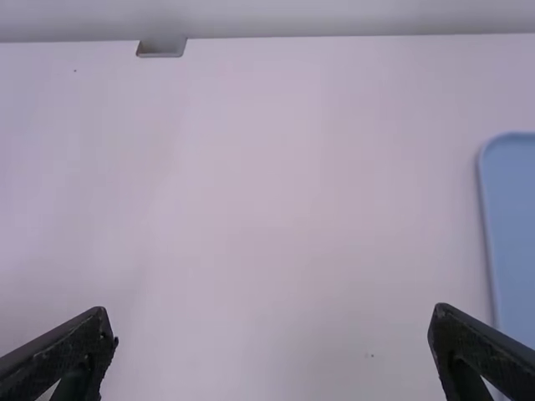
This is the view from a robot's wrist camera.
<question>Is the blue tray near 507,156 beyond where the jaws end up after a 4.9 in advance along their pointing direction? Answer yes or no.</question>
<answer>Yes.</answer>
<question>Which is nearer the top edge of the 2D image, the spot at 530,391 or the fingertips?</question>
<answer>The fingertips.</answer>
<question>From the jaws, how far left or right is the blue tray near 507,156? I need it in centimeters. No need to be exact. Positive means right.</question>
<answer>22</answer>
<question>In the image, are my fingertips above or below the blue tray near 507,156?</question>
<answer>Below.</answer>
